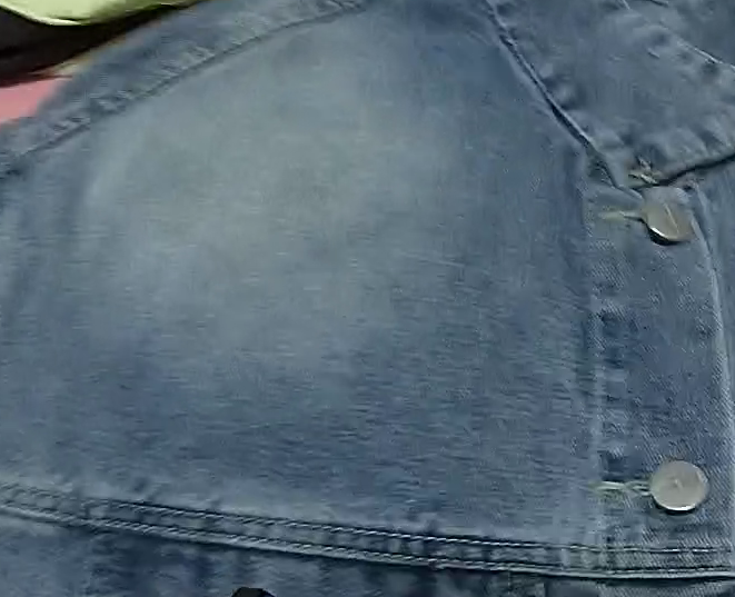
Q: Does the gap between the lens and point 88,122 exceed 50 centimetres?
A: no
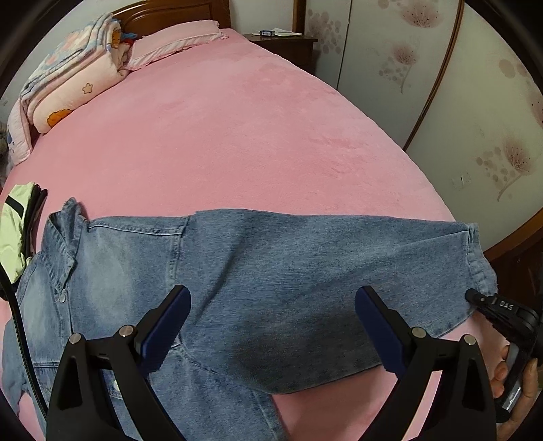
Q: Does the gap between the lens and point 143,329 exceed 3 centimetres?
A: yes
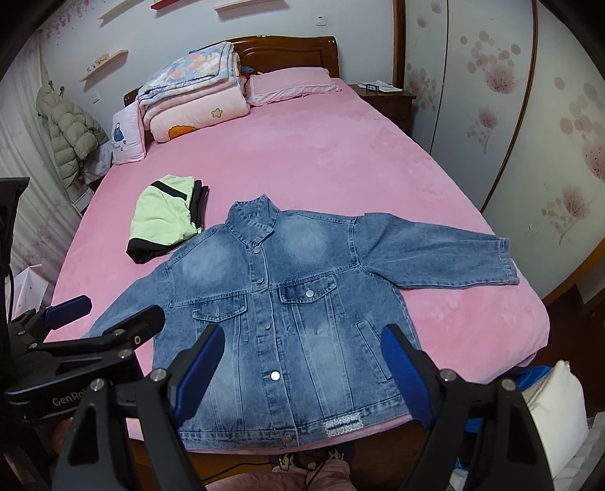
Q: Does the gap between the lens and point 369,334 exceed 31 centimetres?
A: yes
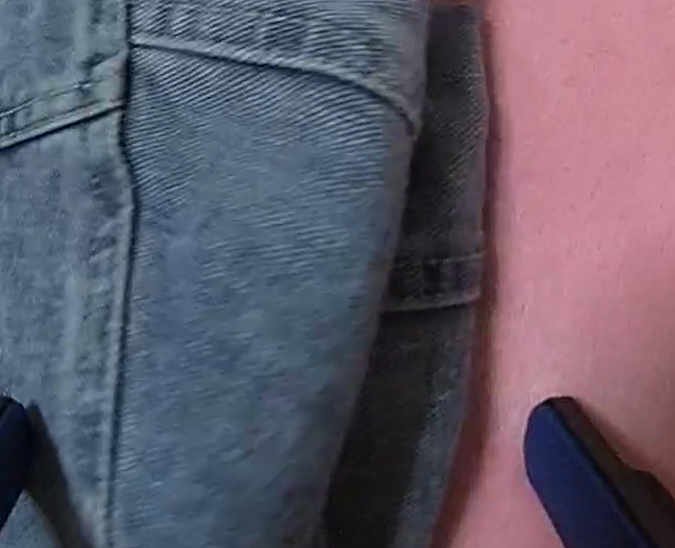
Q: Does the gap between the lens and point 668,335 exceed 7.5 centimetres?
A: yes
